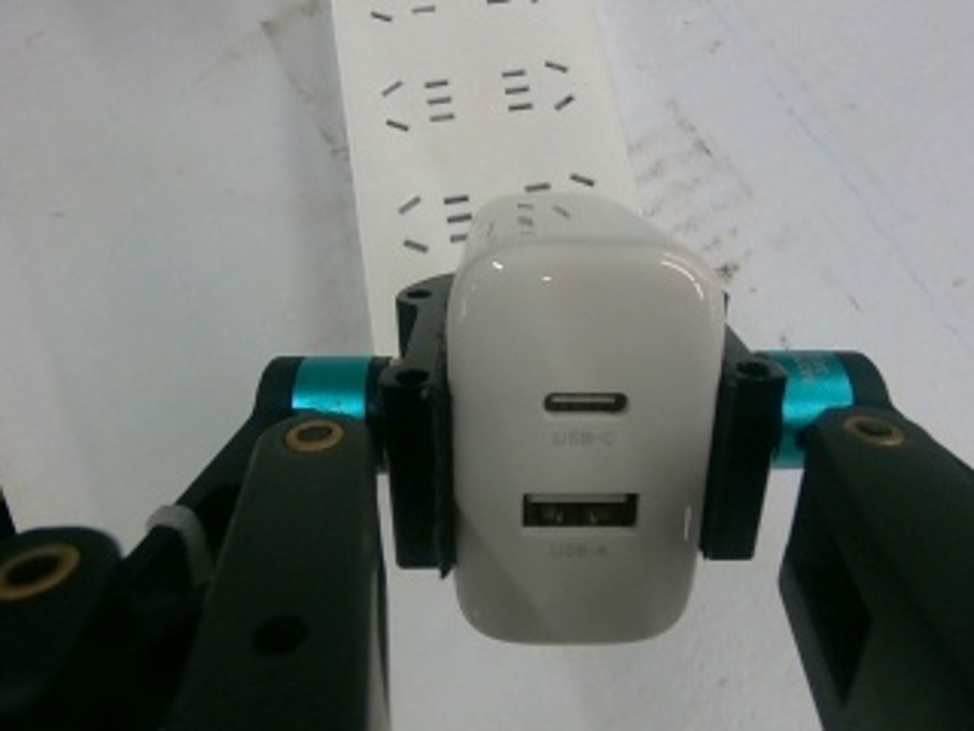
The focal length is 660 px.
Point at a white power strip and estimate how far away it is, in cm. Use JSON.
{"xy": [467, 105], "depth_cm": 21.1}
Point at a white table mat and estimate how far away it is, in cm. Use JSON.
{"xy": [890, 196], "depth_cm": 24.0}
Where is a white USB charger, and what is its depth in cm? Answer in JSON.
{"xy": [585, 443], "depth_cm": 8.7}
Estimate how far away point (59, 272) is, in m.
0.225
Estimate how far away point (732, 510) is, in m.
0.092
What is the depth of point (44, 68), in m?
0.245
